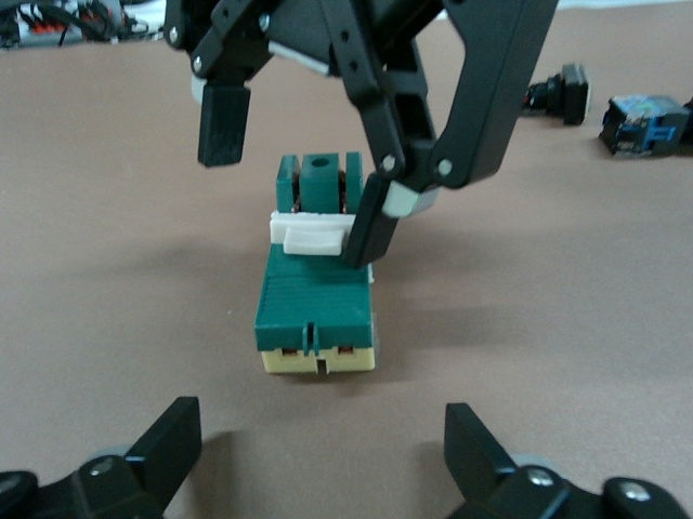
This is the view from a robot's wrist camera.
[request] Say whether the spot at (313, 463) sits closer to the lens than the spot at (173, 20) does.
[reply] yes
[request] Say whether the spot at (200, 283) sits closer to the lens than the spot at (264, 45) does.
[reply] no
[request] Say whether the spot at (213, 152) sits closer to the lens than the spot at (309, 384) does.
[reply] no
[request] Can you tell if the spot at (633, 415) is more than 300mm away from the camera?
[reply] no
